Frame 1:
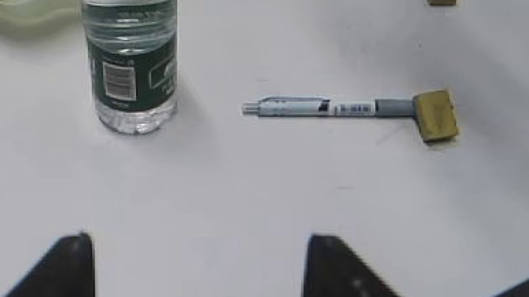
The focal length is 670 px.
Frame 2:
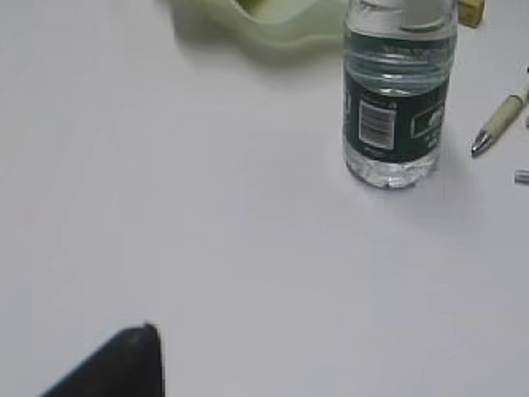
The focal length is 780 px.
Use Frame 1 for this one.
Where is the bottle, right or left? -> Left.
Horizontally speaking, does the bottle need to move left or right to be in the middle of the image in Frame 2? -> Left.
